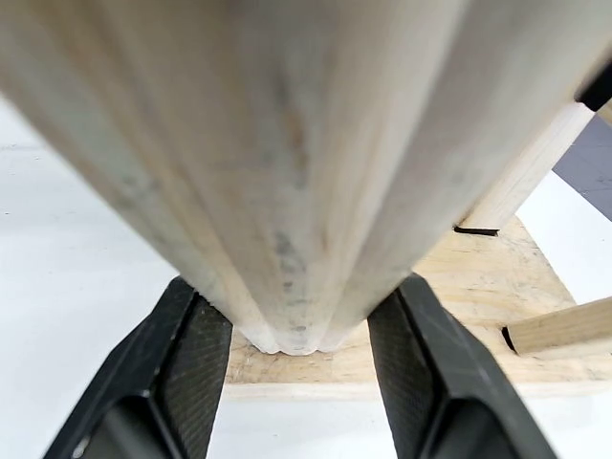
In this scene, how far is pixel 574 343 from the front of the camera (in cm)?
13.8

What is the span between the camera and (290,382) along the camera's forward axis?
13.2 cm

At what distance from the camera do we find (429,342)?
5.8cm

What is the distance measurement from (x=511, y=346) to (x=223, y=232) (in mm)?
183

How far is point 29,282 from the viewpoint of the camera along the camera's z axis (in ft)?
0.524

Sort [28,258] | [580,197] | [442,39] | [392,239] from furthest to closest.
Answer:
[580,197], [28,258], [392,239], [442,39]

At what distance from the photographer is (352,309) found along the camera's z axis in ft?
0.251

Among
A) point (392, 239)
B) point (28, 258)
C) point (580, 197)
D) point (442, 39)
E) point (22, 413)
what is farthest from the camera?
point (580, 197)

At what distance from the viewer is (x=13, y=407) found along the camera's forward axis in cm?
12.4

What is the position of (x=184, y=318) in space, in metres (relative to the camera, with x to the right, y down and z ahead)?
(-0.026, 0.015, 0.063)

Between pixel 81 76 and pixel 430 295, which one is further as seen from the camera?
pixel 430 295

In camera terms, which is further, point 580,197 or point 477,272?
point 580,197

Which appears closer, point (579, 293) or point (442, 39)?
point (442, 39)

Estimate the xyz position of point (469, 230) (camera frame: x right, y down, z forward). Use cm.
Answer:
(12.7, -1.3, 22.0)

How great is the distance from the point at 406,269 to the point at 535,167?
0.178 meters

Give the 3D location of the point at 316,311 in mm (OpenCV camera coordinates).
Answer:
(4, 16, 72)

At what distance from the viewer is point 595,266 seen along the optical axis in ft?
0.756

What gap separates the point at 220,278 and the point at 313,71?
44 millimetres

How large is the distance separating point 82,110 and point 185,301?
4.3 cm

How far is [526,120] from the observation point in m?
0.035

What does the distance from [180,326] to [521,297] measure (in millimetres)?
215

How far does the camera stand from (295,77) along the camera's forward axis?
3.0cm

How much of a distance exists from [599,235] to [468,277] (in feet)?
0.538
